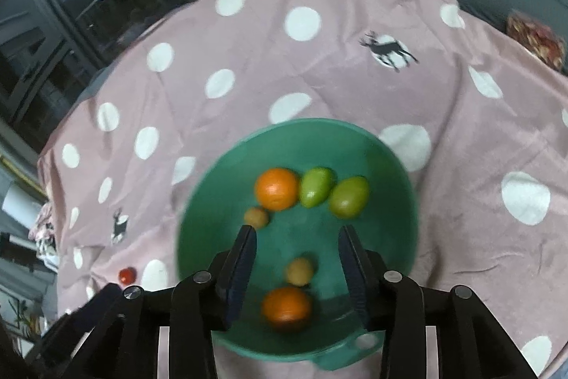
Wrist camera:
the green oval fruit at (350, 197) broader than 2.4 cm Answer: yes
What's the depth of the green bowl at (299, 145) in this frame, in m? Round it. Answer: 0.24 m
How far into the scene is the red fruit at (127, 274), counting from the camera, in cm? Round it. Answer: 28 cm
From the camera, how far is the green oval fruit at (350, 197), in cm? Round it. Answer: 22 cm
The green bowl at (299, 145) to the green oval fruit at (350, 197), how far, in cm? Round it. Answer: 7 cm
